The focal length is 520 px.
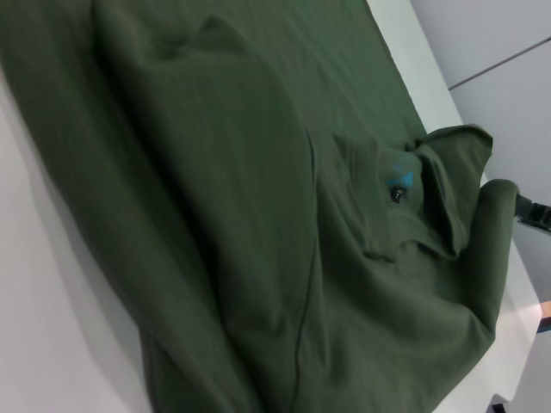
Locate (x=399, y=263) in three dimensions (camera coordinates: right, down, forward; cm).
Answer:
(9.6, 3.9, 38.8)

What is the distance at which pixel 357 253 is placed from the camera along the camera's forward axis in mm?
270

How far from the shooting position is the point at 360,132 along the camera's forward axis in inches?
16.02

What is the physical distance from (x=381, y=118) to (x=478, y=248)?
0.16 metres

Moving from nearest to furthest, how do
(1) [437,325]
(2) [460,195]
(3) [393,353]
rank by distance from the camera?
(3) [393,353]
(1) [437,325]
(2) [460,195]

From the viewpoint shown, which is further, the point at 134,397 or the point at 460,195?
the point at 460,195

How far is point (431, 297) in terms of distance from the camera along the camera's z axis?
0.35 meters

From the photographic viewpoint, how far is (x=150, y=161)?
0.20m

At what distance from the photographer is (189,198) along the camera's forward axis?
0.19 meters

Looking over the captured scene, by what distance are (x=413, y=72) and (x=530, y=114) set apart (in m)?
0.29

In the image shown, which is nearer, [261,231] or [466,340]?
[261,231]

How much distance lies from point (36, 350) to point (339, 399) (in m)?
0.13

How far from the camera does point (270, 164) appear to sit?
8.42 inches

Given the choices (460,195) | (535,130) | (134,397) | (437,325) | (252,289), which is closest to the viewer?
(134,397)

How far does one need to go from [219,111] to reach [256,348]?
93 mm

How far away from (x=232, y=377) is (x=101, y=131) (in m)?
0.10

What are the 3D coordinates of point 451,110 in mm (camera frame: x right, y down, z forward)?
(279, -154, 813)

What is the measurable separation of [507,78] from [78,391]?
0.89m

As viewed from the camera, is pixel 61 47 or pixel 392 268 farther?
pixel 392 268

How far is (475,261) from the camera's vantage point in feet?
1.63

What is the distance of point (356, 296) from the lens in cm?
28.0

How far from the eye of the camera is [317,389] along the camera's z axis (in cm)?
21.5

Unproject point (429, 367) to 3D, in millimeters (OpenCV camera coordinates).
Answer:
(100, 99, 332)
